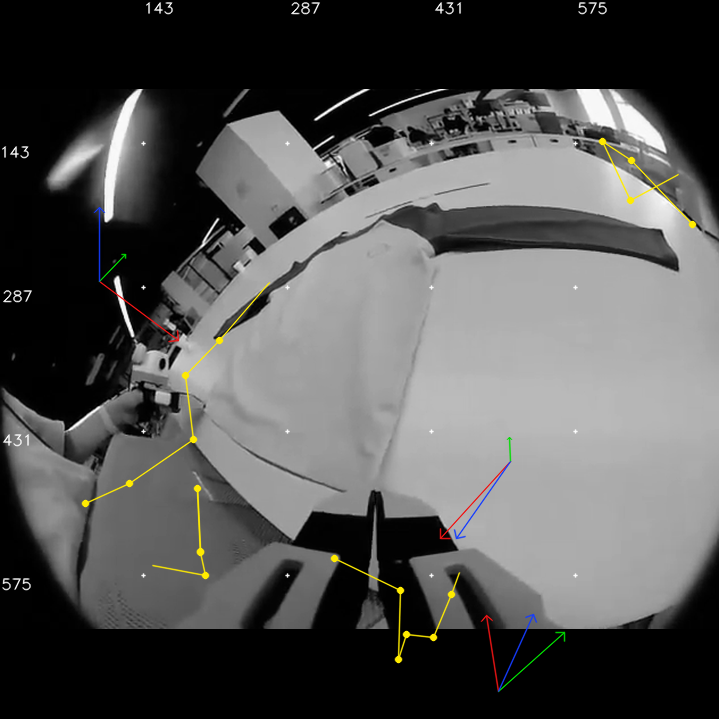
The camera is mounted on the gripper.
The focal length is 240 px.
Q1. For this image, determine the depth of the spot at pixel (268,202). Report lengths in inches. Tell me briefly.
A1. About 90.2 inches from the camera.

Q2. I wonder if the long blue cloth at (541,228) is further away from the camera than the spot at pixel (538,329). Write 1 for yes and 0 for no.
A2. 1

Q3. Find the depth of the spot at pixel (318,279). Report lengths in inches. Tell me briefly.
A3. 13.9 inches.

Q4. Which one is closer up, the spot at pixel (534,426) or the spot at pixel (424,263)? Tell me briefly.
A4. The spot at pixel (534,426), by the look of it.

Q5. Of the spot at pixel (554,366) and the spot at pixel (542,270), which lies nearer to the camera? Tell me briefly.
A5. The spot at pixel (554,366), by the look of it.

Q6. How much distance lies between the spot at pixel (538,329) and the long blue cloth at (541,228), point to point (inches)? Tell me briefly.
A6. About 5.8 inches apart.

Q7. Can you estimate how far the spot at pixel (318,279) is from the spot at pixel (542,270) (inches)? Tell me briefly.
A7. Close to 11.9 inches.

